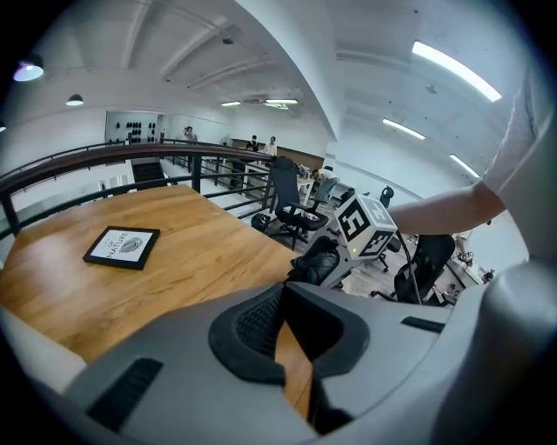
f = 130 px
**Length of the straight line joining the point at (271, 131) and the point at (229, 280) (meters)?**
6.492

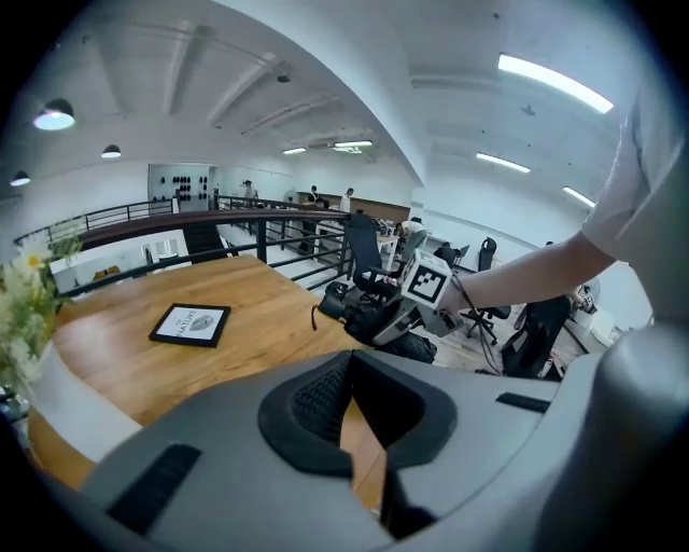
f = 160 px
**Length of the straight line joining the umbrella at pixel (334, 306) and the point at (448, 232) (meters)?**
5.509

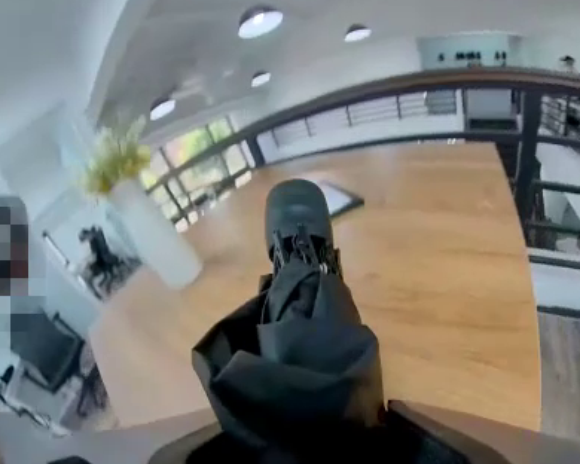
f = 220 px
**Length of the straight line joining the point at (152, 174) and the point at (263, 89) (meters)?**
4.191

